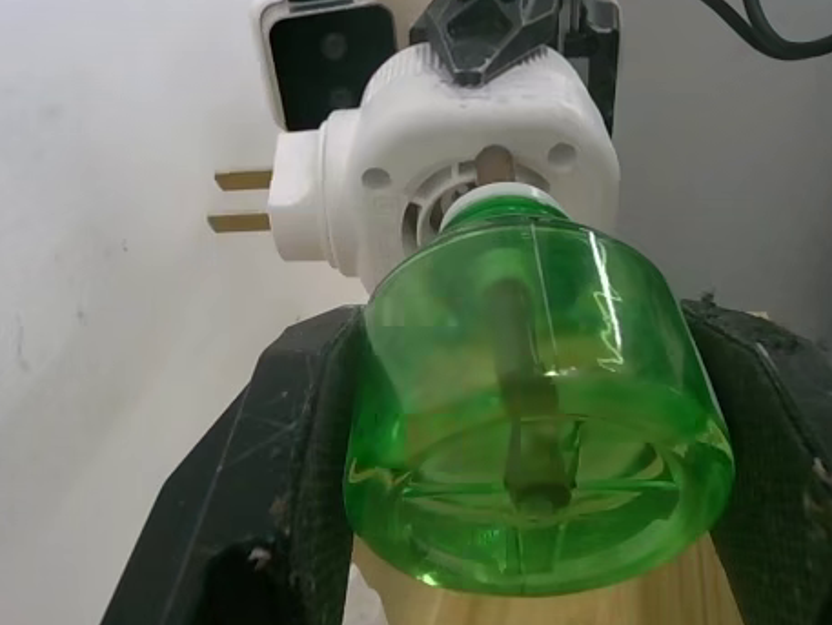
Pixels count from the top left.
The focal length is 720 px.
> narrower than 80 millimeters, the small green bottle @ (541, 441)? Yes or no?
Yes.
> Looking at this photo, what's the depth of the small green bottle @ (541, 441)?
It's 73 millimeters away.
